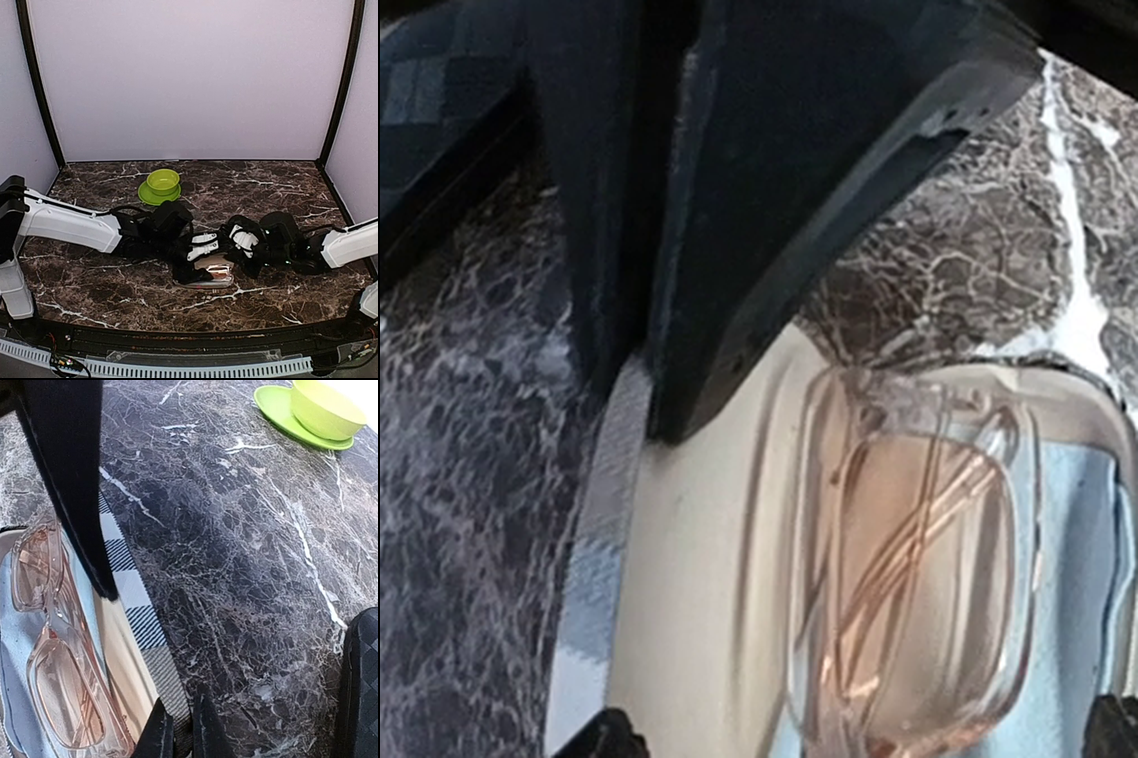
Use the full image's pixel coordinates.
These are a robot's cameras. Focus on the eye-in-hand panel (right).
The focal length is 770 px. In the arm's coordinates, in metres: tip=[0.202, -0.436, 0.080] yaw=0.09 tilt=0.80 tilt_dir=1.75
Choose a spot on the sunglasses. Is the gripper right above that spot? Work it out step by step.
Sunglasses: pixel (905, 582)
Spot straight below the gripper: (894, 713)
Gap right in the picture ≈ 0.003 m
Gap up in the picture ≈ 0.026 m
Picture right, in the arm's axes = (cos(yaw), sin(yaw)) = (cos(0.09), sin(0.09)) = (0.996, 0.090)
Picture up, in the arm's axes = (-sin(yaw), cos(yaw)) = (-0.090, 0.996)
Move = gap right · picture right + gap up · picture up = 0.003 · (0.996, 0.090) + 0.026 · (-0.090, 0.996) = (0.001, 0.026) m
New position = tip + move = (0.202, -0.436) + (0.001, 0.026) = (0.203, -0.410) m
Distance to move = √(0.001² + 0.026²) = 0.026 m
Lined up (within 0.02 m)? 0.026 ≥ 0.02, so no
